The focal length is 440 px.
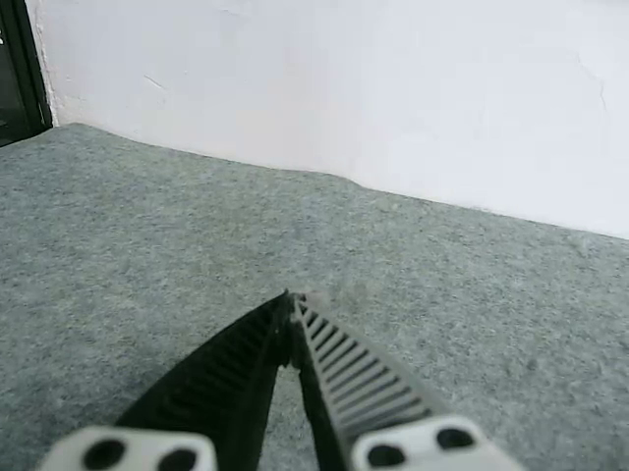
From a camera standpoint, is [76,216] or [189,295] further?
[76,216]

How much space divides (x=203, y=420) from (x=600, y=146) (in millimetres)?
421

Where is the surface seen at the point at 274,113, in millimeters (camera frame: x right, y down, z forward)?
(-39, -124, 447)

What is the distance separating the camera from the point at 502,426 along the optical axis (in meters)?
0.236

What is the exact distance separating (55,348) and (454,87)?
36.1cm

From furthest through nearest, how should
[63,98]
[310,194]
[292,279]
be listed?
[63,98]
[310,194]
[292,279]

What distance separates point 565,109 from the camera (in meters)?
0.379

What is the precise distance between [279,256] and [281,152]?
0.162 m

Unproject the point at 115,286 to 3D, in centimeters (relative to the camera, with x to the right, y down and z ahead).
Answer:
(-13.3, 3.4, 29.9)

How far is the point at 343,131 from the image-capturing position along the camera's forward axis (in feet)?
1.440

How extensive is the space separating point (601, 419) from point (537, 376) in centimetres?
3.8

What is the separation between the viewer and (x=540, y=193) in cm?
42.0

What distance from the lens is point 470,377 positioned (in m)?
0.262

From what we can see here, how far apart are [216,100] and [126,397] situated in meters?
0.318

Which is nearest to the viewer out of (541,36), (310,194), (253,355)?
(253,355)

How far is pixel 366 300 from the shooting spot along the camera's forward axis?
0.310m

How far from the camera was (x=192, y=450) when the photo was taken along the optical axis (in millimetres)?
71

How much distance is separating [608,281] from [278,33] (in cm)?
35.1

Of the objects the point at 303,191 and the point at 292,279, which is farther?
the point at 303,191

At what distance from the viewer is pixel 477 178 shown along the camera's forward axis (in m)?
0.428

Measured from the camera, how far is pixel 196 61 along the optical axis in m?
0.440

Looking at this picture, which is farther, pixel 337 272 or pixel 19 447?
pixel 337 272

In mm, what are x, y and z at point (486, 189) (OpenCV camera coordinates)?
(168, -45, 431)
